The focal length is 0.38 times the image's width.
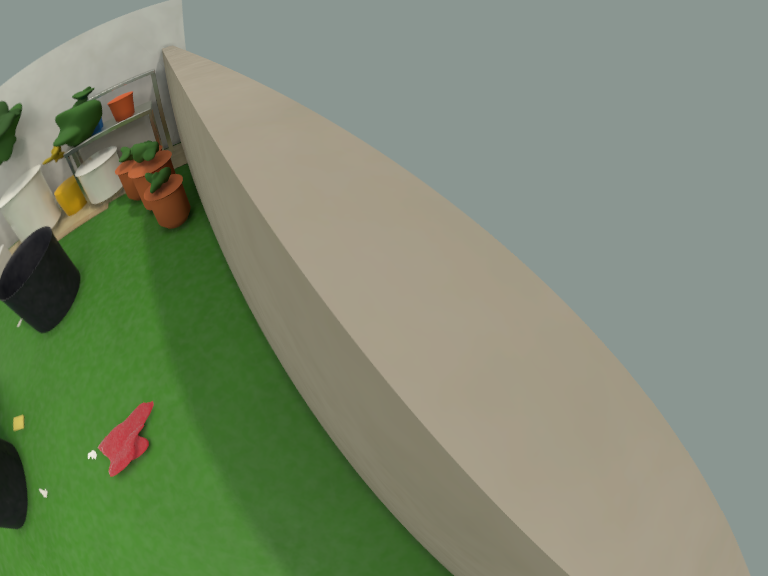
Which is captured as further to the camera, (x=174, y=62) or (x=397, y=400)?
(x=174, y=62)

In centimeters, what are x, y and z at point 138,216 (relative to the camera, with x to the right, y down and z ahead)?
(-172.0, -50.1, 149.2)

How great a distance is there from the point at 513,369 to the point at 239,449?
1103 mm

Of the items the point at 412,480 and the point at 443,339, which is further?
the point at 412,480

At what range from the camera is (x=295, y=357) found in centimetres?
36.5

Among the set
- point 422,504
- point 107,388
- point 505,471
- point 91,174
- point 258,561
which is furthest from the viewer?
point 91,174

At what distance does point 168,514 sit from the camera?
0.64 m

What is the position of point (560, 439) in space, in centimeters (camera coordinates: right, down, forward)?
(7.1, 6.1, 9.1)

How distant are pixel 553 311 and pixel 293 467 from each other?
1043 millimetres

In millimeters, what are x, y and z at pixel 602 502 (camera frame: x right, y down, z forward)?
(91, 89, 73)

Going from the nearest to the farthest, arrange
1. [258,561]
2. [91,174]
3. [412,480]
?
[412,480], [258,561], [91,174]

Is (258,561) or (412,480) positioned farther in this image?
(258,561)

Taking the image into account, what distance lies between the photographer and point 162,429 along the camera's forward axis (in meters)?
0.83

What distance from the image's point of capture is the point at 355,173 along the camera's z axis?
17.7 cm

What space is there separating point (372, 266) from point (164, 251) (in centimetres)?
176.2

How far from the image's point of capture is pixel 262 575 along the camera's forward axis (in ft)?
1.93

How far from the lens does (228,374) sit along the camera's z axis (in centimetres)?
102.7

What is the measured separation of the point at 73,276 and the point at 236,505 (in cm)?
162.9

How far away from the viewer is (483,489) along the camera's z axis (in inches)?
3.13

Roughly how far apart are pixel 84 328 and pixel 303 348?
1.73 m

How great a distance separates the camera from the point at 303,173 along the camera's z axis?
0.17 metres

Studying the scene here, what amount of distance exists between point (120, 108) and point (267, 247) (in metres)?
2.59

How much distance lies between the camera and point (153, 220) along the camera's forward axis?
1482 mm
